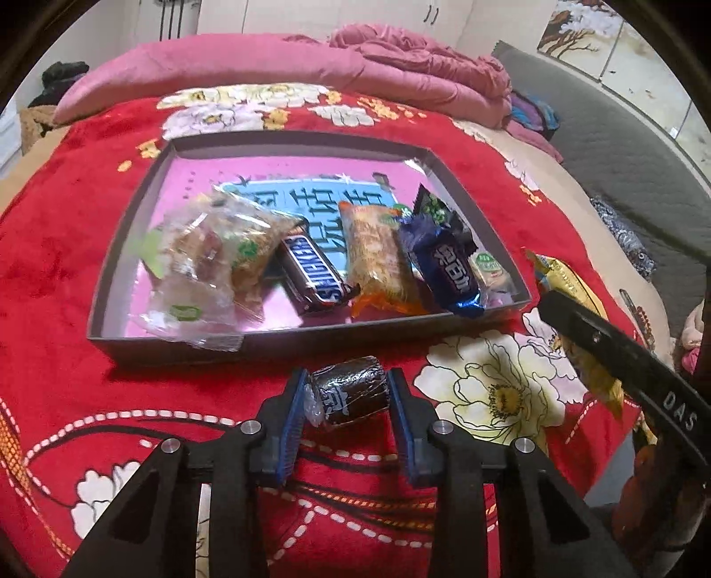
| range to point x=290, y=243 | 172 mm |
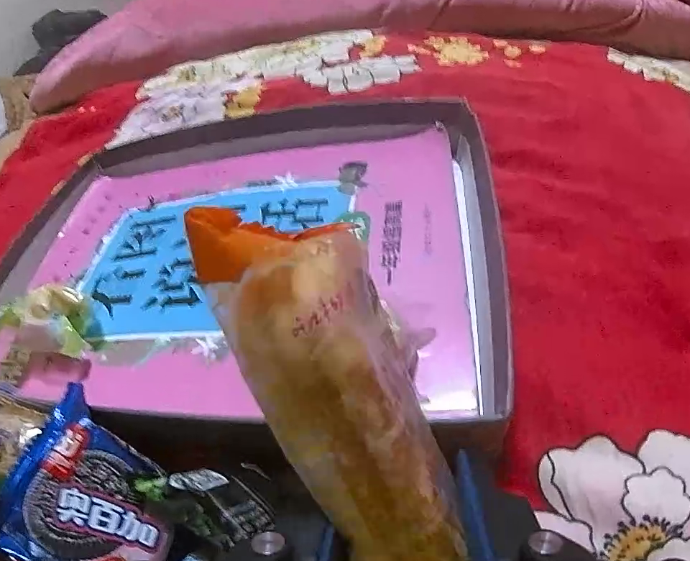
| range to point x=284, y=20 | 540 mm |
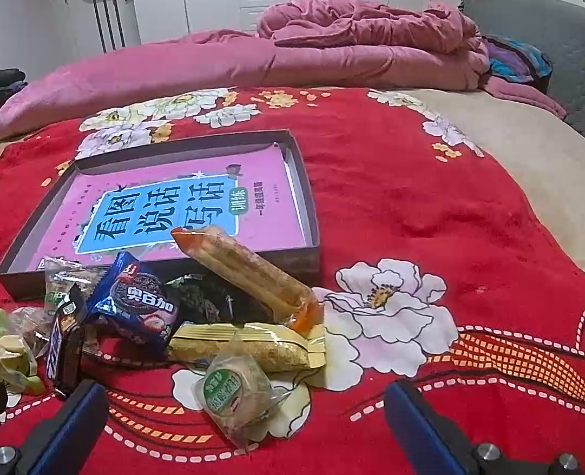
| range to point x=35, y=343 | 186 mm |
